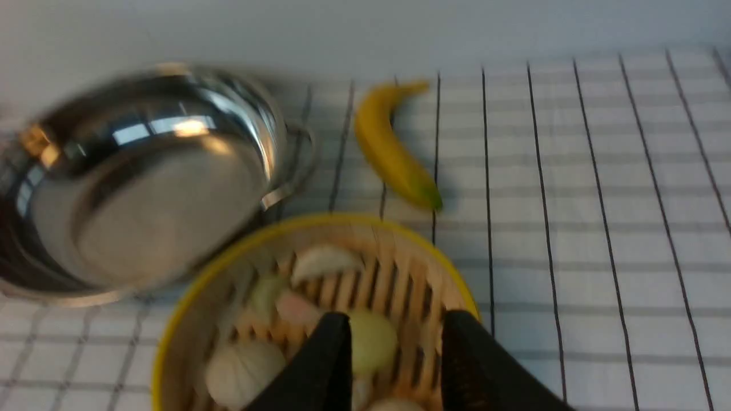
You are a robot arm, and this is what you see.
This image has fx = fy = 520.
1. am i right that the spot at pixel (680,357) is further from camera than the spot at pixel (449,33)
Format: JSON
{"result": false}
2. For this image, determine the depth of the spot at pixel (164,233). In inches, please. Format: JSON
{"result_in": 20.2}
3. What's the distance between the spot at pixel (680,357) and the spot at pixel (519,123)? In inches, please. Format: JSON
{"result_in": 10.7}
